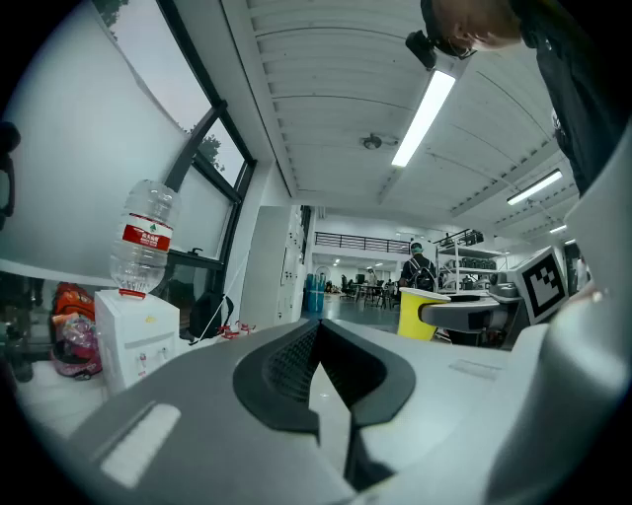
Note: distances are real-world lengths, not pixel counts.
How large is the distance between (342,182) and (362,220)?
2195 millimetres

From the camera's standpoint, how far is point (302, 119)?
1421 millimetres

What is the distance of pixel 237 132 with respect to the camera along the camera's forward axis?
4.344 feet

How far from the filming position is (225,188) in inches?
52.27

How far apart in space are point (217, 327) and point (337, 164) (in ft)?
8.380

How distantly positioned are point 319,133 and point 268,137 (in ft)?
2.116

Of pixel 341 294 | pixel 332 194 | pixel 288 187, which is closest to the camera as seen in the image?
pixel 288 187

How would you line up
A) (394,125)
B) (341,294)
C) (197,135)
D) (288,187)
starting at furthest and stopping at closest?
1. (341,294)
2. (288,187)
3. (394,125)
4. (197,135)

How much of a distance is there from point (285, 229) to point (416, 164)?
2149mm

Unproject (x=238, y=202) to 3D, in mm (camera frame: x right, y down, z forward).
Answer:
(-941, -582, 1598)

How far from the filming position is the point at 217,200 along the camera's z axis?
4.333 ft

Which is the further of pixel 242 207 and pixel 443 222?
pixel 443 222

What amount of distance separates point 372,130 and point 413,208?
1994 millimetres

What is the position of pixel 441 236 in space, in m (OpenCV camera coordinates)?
(3.783, -0.473, 3.774)

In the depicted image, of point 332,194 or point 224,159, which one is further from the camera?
point 332,194

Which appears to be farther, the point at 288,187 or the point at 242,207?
the point at 288,187

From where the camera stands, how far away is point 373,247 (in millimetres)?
4285

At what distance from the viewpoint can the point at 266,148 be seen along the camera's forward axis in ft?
5.268

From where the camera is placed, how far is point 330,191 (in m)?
2.890

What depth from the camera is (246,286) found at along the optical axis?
1.453 metres

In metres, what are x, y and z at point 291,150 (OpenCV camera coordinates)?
(-0.382, -1.486, 1.919)

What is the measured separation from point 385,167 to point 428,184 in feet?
3.121

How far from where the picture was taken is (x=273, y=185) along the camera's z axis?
76.59 inches
